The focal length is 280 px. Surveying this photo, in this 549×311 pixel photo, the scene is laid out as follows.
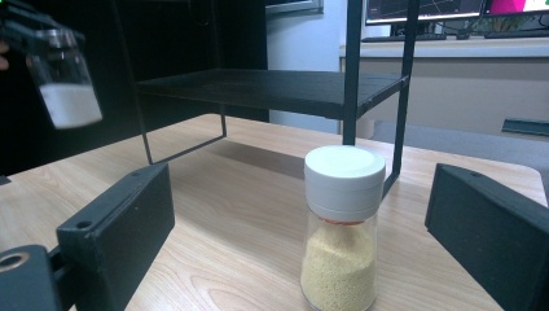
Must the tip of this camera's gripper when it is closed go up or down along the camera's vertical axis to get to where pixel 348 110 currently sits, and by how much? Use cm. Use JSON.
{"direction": "up", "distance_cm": 5.7}

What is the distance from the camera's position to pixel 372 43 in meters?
1.74

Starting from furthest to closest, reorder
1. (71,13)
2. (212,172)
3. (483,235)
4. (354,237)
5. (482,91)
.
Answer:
(482,91) → (71,13) → (212,172) → (354,237) → (483,235)

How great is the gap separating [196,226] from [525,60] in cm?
164.2

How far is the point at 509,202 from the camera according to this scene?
7.1 cm

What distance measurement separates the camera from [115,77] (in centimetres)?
134.2

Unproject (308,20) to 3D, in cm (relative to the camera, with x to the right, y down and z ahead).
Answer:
(20.9, -81.6, 169.4)

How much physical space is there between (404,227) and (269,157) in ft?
1.13

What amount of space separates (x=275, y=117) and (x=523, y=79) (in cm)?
144.3

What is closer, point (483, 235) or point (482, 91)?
point (483, 235)

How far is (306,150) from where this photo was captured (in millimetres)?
705

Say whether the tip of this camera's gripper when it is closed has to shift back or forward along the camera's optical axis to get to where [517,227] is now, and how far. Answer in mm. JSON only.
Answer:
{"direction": "back", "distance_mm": 46}

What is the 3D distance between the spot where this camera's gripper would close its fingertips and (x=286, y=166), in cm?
50.9

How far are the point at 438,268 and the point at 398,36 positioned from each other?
1.77m

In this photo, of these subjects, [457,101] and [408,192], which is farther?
[457,101]

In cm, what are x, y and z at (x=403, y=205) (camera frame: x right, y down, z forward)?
(21.3, 8.3, 46.3)

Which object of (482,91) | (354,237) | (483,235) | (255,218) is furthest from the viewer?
(482,91)

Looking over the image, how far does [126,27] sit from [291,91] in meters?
1.31

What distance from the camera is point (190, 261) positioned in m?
0.35

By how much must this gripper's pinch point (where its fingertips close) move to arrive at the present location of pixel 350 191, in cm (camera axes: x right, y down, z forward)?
(5.4, 2.3, 12.0)

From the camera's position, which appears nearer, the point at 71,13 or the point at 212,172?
the point at 212,172

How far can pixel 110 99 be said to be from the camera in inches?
52.69

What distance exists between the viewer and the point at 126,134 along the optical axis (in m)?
1.42

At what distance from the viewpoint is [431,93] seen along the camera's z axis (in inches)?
61.87

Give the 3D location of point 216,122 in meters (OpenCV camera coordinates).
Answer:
(-0.203, -0.116, 1.001)

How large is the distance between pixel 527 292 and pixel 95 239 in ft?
0.32

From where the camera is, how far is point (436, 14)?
1.64 m
